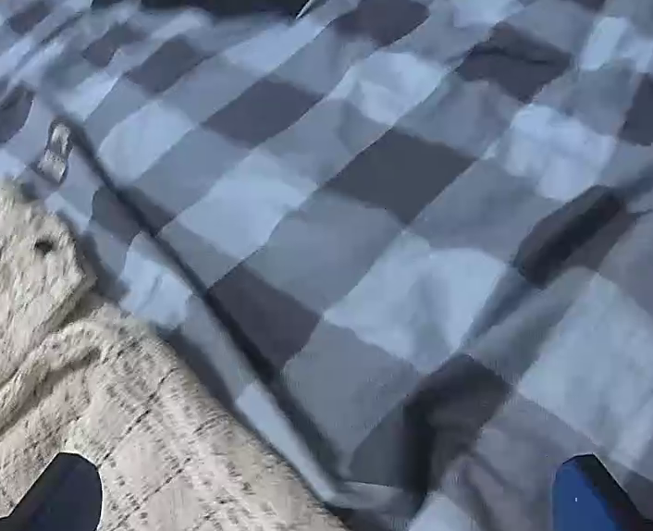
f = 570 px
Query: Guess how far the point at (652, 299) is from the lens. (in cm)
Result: 27.0
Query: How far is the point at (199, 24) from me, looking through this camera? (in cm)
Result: 57.3
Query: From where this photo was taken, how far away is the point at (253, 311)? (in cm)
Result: 33.3
